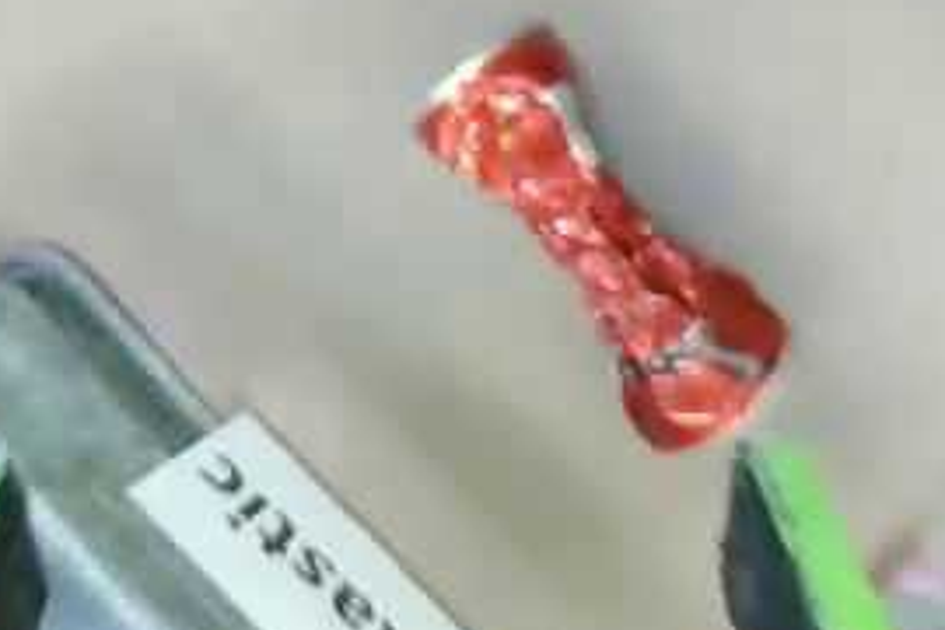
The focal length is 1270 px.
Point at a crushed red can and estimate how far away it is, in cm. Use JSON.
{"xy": [698, 341], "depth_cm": 32.9}
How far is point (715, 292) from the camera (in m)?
0.345
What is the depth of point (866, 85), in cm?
37.1
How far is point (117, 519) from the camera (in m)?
0.314
